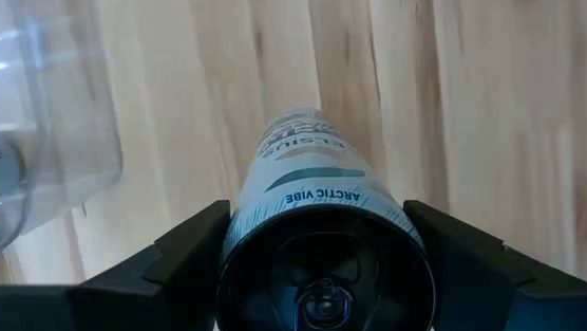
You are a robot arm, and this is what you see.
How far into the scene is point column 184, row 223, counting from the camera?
0.086 metres

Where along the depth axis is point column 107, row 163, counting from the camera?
0.281 metres

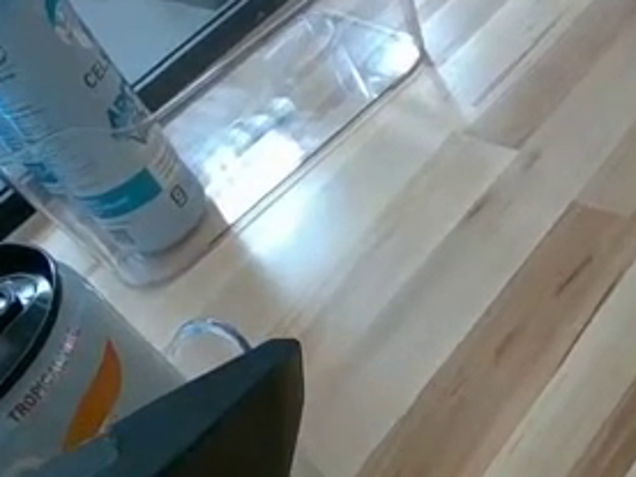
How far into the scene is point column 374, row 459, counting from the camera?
0.289 metres

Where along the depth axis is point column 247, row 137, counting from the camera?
0.479 metres

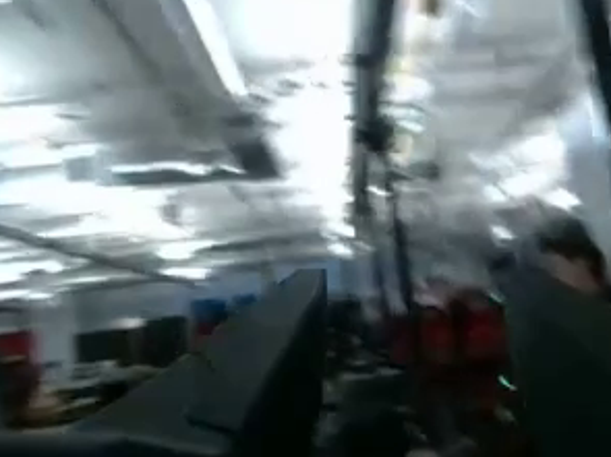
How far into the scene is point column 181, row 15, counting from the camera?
2.679 metres

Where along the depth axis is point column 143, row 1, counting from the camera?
2.604 metres

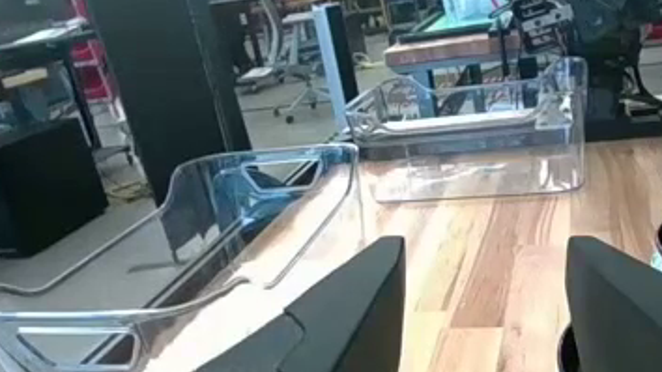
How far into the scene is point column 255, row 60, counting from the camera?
4.921 metres

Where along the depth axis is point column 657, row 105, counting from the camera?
0.689 metres

